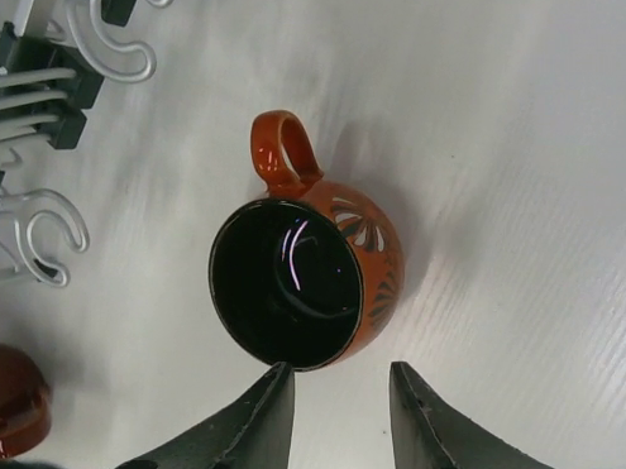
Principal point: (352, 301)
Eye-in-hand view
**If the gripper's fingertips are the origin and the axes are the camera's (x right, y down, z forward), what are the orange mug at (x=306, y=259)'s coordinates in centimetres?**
(-1.8, -4.0, 8.8)

